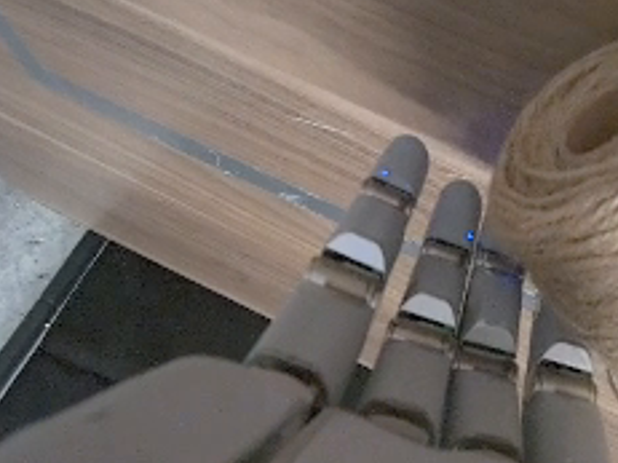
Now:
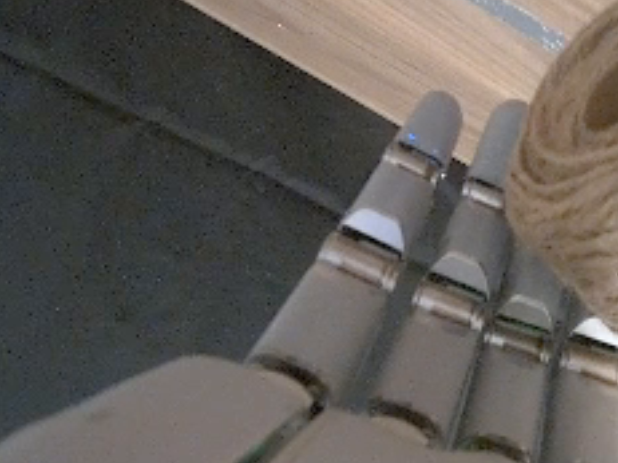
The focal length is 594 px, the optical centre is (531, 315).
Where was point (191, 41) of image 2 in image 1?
[231, 331]
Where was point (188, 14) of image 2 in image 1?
[231, 308]
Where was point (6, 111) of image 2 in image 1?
[50, 409]
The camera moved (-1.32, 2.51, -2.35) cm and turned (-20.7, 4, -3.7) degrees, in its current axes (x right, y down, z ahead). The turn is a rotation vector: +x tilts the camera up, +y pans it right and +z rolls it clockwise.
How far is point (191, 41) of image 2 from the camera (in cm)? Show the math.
In image 1: (231, 331)
Lens distortion: small, but non-square pixels can throw off triangulation
Depth: about 54.2 cm
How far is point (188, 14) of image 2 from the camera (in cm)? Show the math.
In image 1: (231, 308)
Lens distortion: small, but non-square pixels can throw off triangulation
Depth: about 54.2 cm
